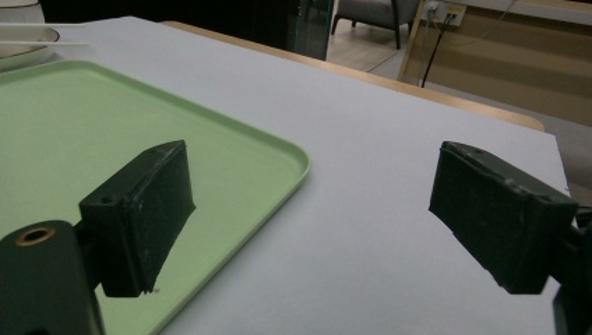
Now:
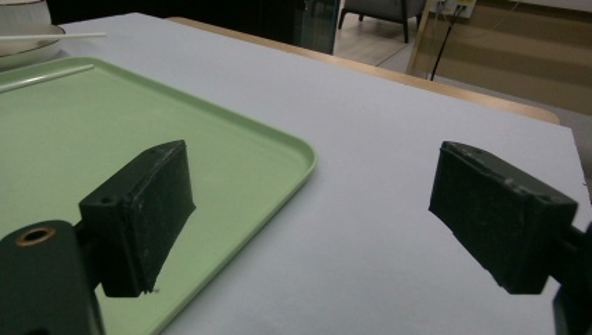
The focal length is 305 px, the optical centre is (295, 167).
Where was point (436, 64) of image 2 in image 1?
[427, 71]
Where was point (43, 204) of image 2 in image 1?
[39, 207]
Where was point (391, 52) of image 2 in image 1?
[383, 58]
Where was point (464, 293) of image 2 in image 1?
[452, 294]
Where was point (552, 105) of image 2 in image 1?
[538, 112]
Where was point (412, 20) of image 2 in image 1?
[404, 27]
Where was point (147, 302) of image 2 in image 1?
[147, 302]
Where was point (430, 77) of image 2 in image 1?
[421, 83]
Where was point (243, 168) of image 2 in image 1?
[238, 172]
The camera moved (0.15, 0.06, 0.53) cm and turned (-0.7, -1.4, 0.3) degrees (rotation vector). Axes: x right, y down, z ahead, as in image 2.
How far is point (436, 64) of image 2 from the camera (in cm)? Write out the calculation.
Match in image 1: (427, 71)
Lens distortion: small
With the camera's turn undone = (427, 71) rotated by (0.7, 1.4, -0.3) degrees = (436, 65)
Shift in y = 65 - 64 = 1 px, too small to triangulate
Estimated depth: about 136.3 cm
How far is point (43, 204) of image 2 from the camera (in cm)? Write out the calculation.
Match in image 1: (39, 207)
Lens distortion: small
With the camera's turn undone = (39, 207) rotated by (0.7, 1.4, -0.3) degrees = (52, 204)
Shift in x = 52 - 43 = 9 px, too small to triangulate
Estimated depth: about 21.1 cm
